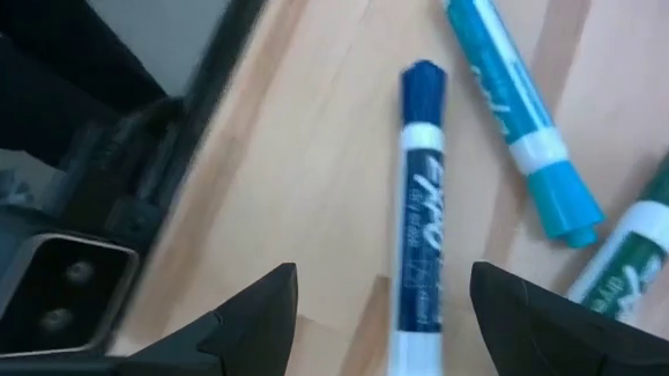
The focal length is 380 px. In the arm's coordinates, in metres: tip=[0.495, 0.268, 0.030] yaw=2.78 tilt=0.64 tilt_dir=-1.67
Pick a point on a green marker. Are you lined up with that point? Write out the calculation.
Green marker: pixel (646, 226)
Spot straight below the gripper: (390, 279)
Error right in the picture ≈ 0.081 m
Error up in the picture ≈ 0.015 m
Picture right, in the arm's axes = (cos(yaw), sin(yaw)) = (cos(2.78), sin(2.78)) = (-0.935, 0.354)
Picture up, in the arm's axes = (-sin(yaw), cos(yaw)) = (-0.354, -0.935)
Move = error right * picture right + error up * picture up = 0.081 * (-0.935, 0.354) + 0.015 * (-0.354, -0.935) = (-0.081, 0.015) m
Goal = tip + move = (0.495, 0.268) + (-0.081, 0.015) = (0.414, 0.283) m
Length of the move = sqrt((-0.081)^2 + 0.015^2) = 0.082 m
Lined up (within 0.02 m)? 0.082 >= 0.02, so no
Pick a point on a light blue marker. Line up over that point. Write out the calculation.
Light blue marker: pixel (520, 110)
Spot straight below the gripper: (390, 279)
Error right in the picture ≈ 0.049 m
Error up in the picture ≈ 0.058 m
Picture right, in the arm's axes = (cos(yaw), sin(yaw)) = (cos(2.78), sin(2.78)) = (-0.935, 0.354)
Picture up, in the arm's axes = (-sin(yaw), cos(yaw)) = (-0.354, -0.935)
Move = error right * picture right + error up * picture up = 0.049 * (-0.935, 0.354) + 0.058 * (-0.354, -0.935) = (-0.066, -0.037) m
Goal = tip + move = (0.495, 0.268) + (-0.066, -0.037) = (0.429, 0.231) m
Length of the move = sqrt((-0.066)^2 + (-0.037)^2) = 0.076 m
Lined up before moving (within 0.02 m)? 0.076 >= 0.02, so no
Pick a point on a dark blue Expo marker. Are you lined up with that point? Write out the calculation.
Dark blue Expo marker: pixel (422, 220)
Spot straight below the gripper: (390, 279)
Error right in the picture ≈ 0.012 m
Error up in the picture ≈ 0.019 m
Picture right, in the arm's axes = (cos(yaw), sin(yaw)) = (cos(2.78), sin(2.78)) = (-0.935, 0.354)
Picture up, in the arm's axes = (-sin(yaw), cos(yaw)) = (-0.354, -0.935)
Move = error right * picture right + error up * picture up = 0.012 * (-0.935, 0.354) + 0.019 * (-0.354, -0.935) = (-0.018, -0.014) m
Goal = tip + move = (0.495, 0.268) + (-0.018, -0.014) = (0.477, 0.254) m
Length of the move = sqrt((-0.018)^2 + (-0.014)^2) = 0.023 m
Lined up (within 0.02 m)? 0.023 >= 0.02, so no
